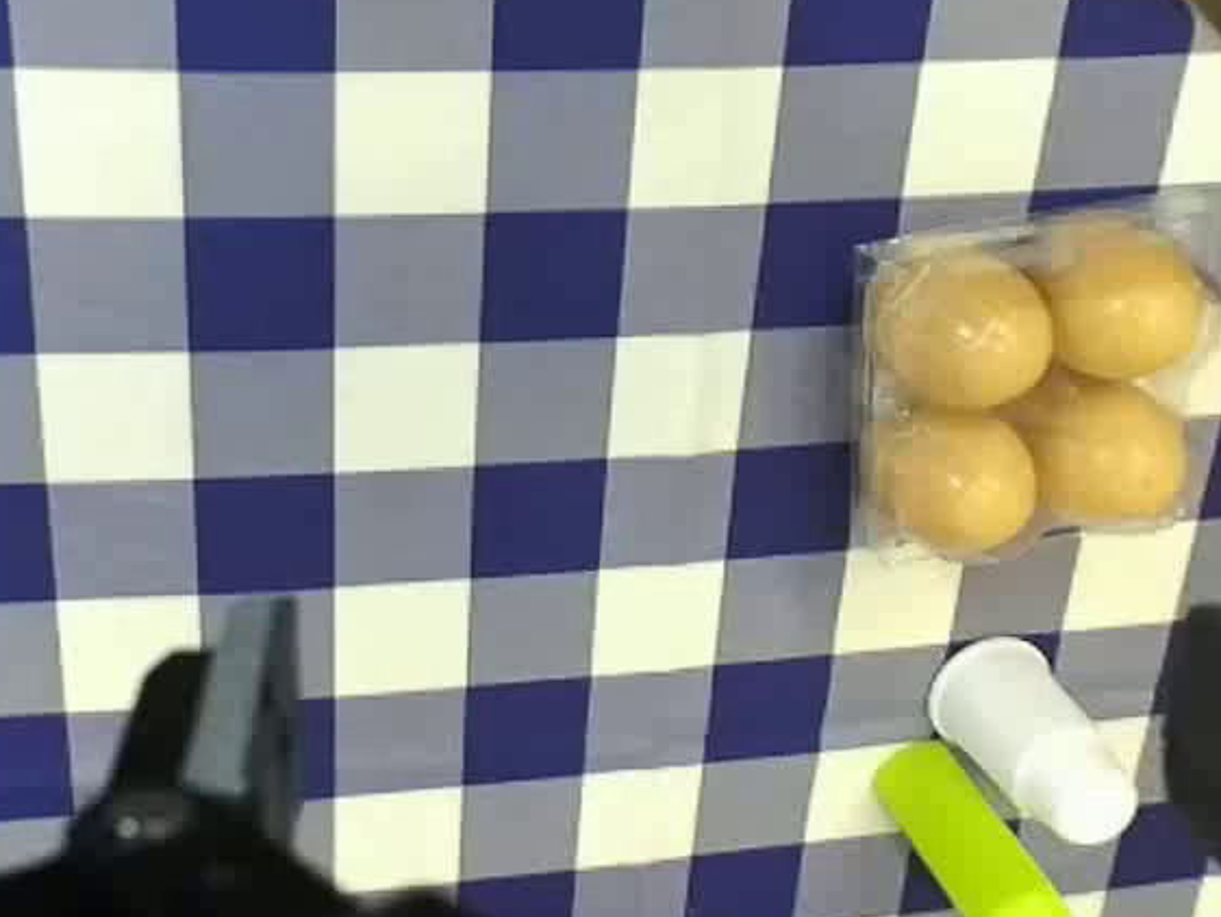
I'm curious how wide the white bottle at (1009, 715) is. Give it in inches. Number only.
1.5
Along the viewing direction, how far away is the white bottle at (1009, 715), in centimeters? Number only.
54.5
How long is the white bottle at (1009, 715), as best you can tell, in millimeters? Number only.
84
